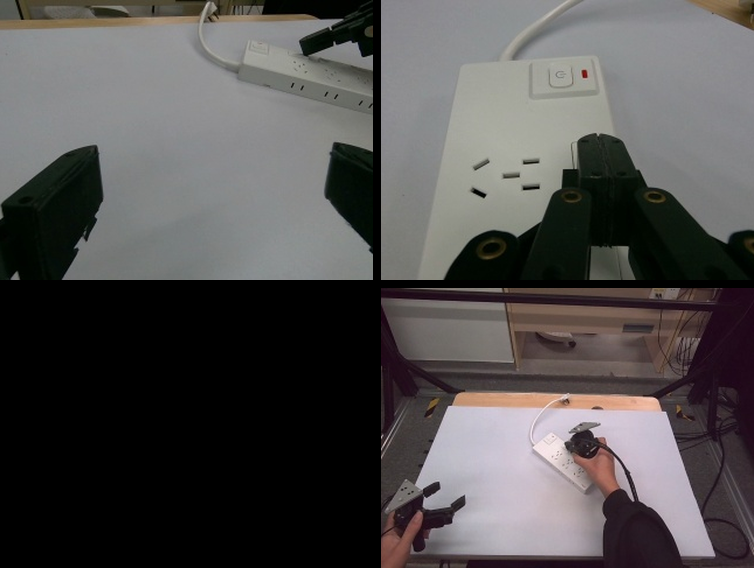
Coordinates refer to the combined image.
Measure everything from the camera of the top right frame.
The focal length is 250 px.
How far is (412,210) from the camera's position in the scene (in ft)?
0.437

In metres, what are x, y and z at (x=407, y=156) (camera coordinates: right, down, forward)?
(-0.093, 0.010, 0.150)

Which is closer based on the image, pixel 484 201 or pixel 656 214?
pixel 656 214

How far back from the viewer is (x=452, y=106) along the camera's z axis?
0.138 metres

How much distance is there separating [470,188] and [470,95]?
55mm

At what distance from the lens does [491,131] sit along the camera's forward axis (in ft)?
0.422

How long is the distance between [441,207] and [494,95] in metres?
0.063

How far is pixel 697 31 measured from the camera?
0.202 meters

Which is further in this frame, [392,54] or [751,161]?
[392,54]

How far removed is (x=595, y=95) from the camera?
0.450ft

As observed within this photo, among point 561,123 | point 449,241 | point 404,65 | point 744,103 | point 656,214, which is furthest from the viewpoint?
point 404,65

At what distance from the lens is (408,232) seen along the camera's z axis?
127 mm

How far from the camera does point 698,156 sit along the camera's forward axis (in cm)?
14.4

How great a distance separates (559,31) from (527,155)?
13.0 cm

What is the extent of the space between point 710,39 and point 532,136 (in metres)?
0.169

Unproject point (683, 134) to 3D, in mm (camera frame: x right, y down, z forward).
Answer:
(71, -3, 152)

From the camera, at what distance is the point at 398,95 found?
6.91 inches
